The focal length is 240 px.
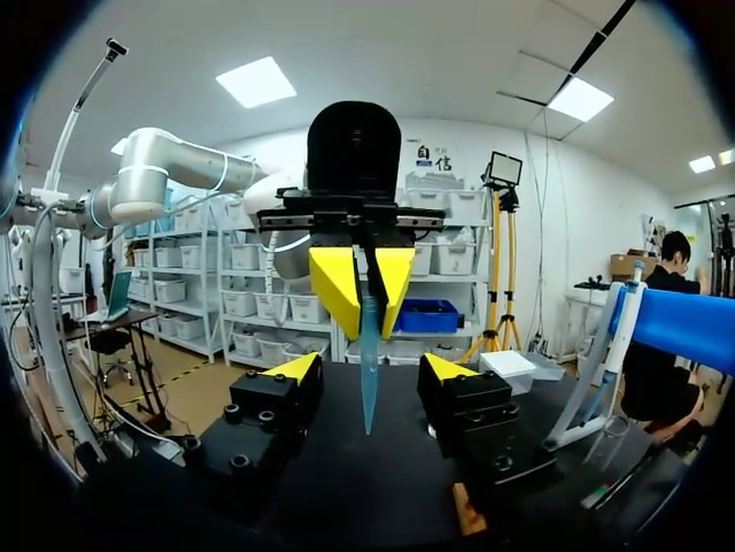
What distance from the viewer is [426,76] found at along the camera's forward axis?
156.1cm

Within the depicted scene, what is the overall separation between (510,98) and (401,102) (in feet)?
3.644

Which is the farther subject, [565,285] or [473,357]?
[565,285]

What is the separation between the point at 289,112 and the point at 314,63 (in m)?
0.811

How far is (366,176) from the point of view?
0.188 m

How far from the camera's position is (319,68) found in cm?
147.9

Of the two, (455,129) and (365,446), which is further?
(455,129)

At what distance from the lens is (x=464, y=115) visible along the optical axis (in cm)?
208.6

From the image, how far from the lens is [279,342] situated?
1914 mm

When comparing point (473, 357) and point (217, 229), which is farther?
point (217, 229)

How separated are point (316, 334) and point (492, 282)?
1.574 m

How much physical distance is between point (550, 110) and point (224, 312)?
3.888 metres

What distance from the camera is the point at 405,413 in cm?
41.4

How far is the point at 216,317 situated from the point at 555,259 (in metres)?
3.802

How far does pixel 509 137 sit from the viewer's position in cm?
213.9

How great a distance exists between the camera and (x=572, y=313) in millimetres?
2031

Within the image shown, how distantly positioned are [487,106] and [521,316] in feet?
7.219

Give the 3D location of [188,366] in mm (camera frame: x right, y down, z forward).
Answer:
(-1846, 980, 1775)

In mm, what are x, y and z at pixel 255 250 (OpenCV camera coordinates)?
(-1041, -168, 1986)

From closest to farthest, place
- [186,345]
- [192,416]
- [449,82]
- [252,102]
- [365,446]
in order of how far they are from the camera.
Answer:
[365,446]
[192,416]
[449,82]
[252,102]
[186,345]

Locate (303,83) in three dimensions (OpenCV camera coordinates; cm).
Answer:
(-62.1, -168.3, 166.0)

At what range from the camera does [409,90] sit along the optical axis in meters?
1.796

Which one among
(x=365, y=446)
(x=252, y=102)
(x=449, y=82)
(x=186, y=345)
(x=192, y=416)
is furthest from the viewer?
(x=186, y=345)
